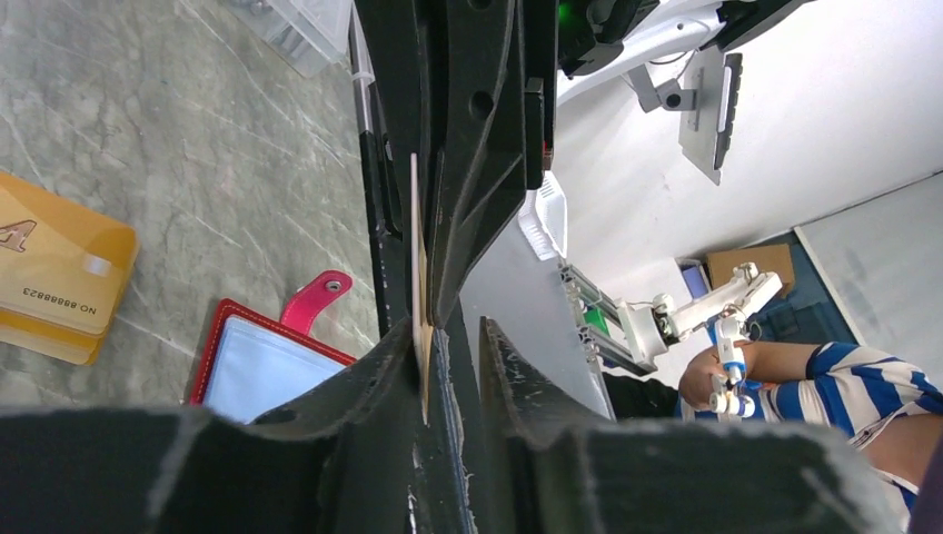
In gripper-forward terms, how far away is the orange-gold credit card from the tips? Tell me briefly.
Approximately 5.4 cm.

What is the lateral distance, with direction, from the gripper tips to the orange-gold credit card? Tell me briefly.
Something like 16.7 cm left.

